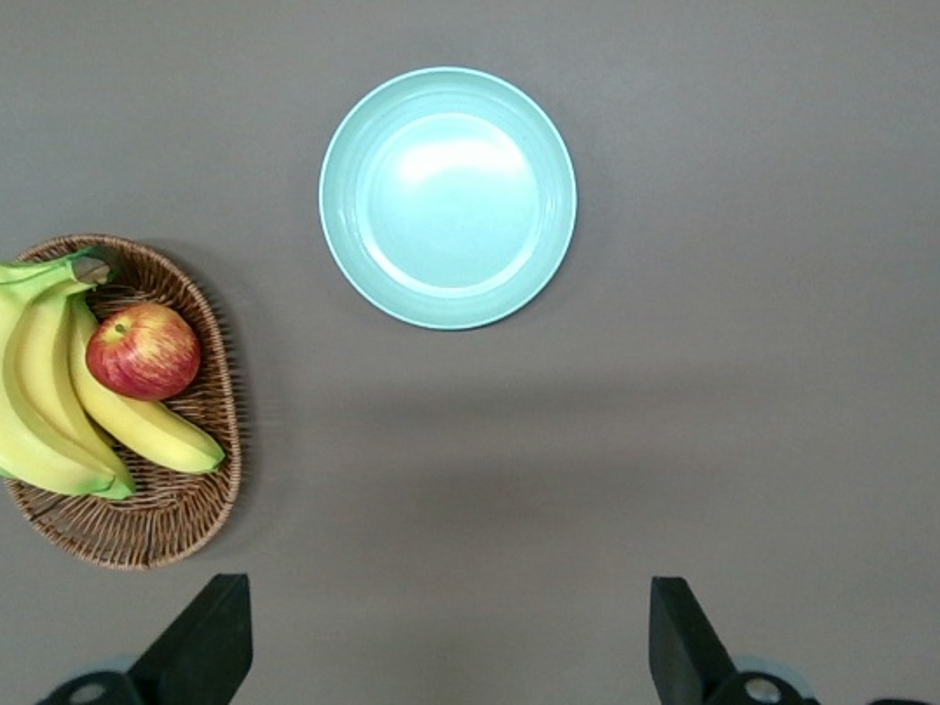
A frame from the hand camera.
which is tinier in reality, the red apple or the plate at (445, 178)?
Answer: The red apple
Horizontally in the photo, is the path from the red apple to the plate at (445, 178) to the right or to the left?
Answer: Right
Picture-wise, does getting the red apple to the plate at (445, 178) require moving it down or up?
Answer: Up
Relative to where the brown wicker basket at (147, 529) is in the frame, is the plate at (445, 178) up or down?
Answer: Up
Going by the photo, to move the plate at (445, 178) to where the brown wicker basket at (147, 529) is, would you go right or left?
Answer: Left
